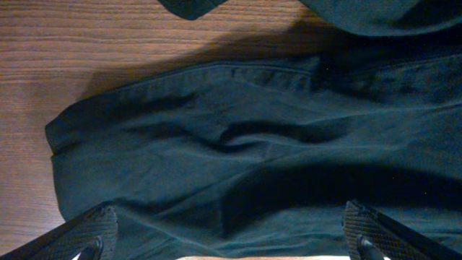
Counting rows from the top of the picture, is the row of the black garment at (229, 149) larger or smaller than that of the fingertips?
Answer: smaller
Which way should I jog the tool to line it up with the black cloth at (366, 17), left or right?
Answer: right
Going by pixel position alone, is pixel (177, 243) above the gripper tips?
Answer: no
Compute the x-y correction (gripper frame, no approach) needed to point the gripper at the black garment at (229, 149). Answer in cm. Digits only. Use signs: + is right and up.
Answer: -0.1, -3.1
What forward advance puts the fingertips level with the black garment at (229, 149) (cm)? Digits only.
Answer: 10.3
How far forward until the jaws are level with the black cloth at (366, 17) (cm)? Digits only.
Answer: 11.6
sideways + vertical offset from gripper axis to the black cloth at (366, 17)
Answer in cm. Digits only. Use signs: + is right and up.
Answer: 9.7, 7.2
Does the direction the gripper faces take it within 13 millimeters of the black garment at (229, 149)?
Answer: no
